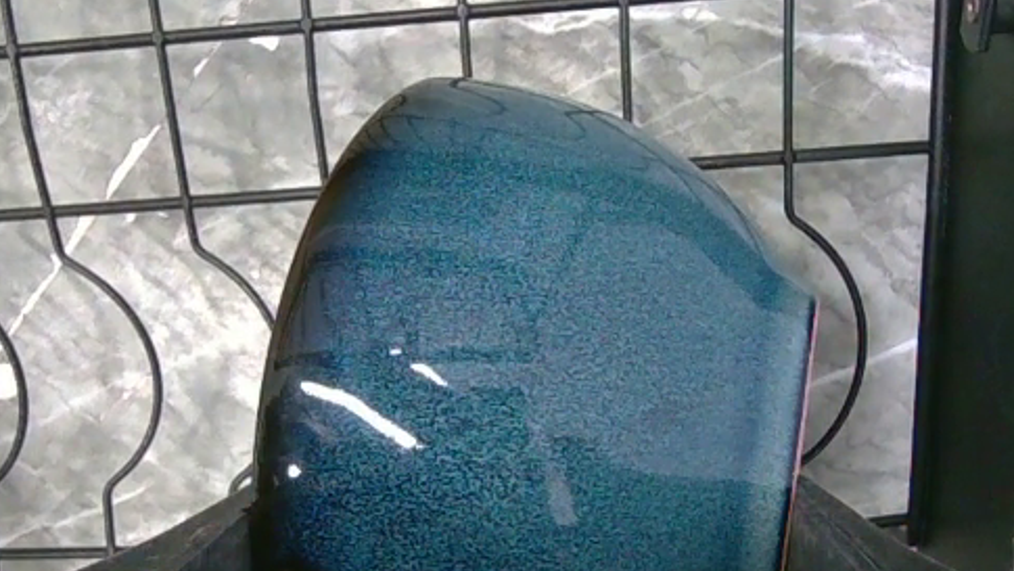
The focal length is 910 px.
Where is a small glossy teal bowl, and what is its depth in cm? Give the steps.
Location: (529, 427)
Opposite edges: (262, 391), (795, 476)
Apparent size = sqrt((795 - 262)**2 + (476 - 391)**2) = 540 px
Real size ~ 7.3 cm
Depth = focal length * real size / apparent size = 910 * 7.3 / 540 = 12.3 cm
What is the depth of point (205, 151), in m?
0.234
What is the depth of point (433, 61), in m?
0.225
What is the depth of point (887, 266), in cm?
23.0
